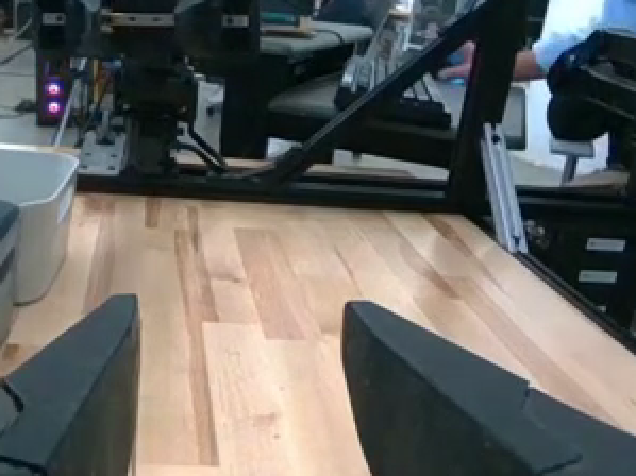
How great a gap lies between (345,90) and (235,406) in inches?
27.14

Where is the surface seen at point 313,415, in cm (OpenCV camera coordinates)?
(-0.5, 10.7, 42.8)

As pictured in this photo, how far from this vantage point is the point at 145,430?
1.261 ft

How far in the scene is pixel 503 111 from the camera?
800mm

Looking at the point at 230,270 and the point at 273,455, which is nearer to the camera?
the point at 273,455

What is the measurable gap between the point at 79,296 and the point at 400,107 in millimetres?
518

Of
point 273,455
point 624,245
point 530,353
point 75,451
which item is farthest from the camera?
point 624,245

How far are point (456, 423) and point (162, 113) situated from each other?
0.696 m

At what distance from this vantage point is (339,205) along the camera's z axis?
0.786 m

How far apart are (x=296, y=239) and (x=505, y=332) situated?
20.8 centimetres

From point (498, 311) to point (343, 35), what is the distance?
738 mm

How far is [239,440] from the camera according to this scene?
39.3 cm

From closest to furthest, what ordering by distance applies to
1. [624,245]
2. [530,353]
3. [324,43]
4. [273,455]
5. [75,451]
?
[75,451]
[273,455]
[530,353]
[624,245]
[324,43]

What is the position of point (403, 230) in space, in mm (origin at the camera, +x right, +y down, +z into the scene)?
(81, -8, 724)

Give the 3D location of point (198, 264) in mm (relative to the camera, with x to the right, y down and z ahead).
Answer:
(-104, 23, 590)

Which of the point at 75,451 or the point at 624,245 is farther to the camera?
the point at 624,245

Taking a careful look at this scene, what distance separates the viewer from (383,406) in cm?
9.4

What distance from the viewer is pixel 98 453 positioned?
75 mm

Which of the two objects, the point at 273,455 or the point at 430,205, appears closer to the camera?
the point at 273,455

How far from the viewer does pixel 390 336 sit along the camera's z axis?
9.4 centimetres

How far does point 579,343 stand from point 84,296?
370mm

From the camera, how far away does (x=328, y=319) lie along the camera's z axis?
21.05 inches

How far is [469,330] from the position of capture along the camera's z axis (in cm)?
54.9
